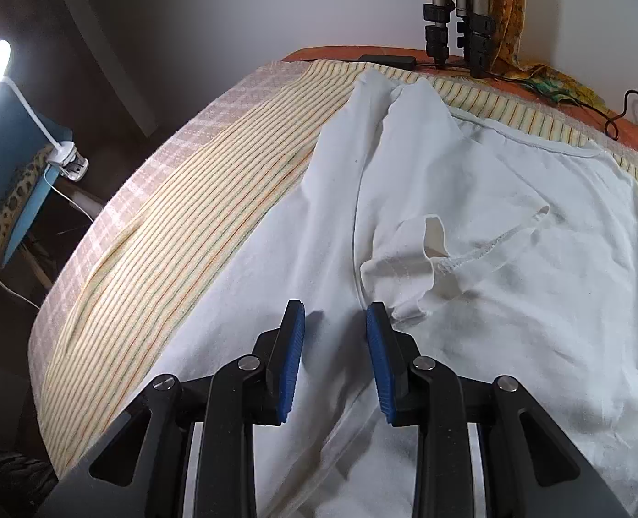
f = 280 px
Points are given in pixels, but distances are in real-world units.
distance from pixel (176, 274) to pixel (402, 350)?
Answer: around 6.3 inches
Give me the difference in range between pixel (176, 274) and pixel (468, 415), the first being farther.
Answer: around 4.7 inches
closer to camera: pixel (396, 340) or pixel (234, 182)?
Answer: pixel (396, 340)
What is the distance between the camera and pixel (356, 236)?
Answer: around 5.7 inches
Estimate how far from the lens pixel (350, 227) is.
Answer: around 6.0 inches
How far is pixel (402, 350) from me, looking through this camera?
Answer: around 3.5 inches
